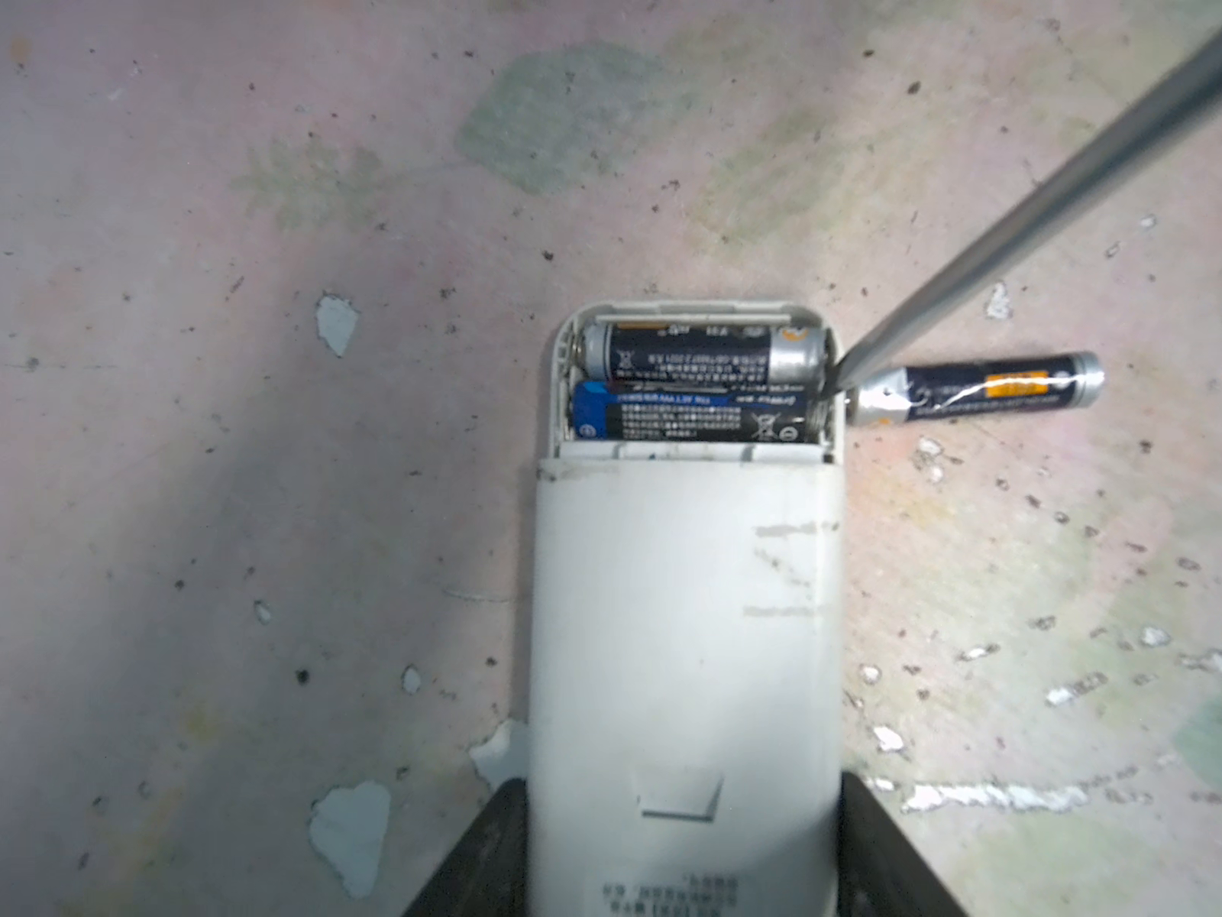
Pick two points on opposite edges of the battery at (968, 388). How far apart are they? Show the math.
Actual size ≈ 4.6 cm
Edge pixels: (847, 399), (1105, 377)
Size in the image = √((1105 - 847)² + (399 - 377)²) = 259 px
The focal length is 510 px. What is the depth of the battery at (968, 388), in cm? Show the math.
Depth = focal length · actual size / size in the image = 510 · 4.6 / 259 = 9.1 cm
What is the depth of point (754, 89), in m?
0.11
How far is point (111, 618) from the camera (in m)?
0.11
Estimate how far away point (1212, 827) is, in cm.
9.2
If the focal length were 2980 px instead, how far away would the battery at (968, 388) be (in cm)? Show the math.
Depth = focal length · actual size / size in the image = 2980 · 4.6 / 259 = 52.9 cm
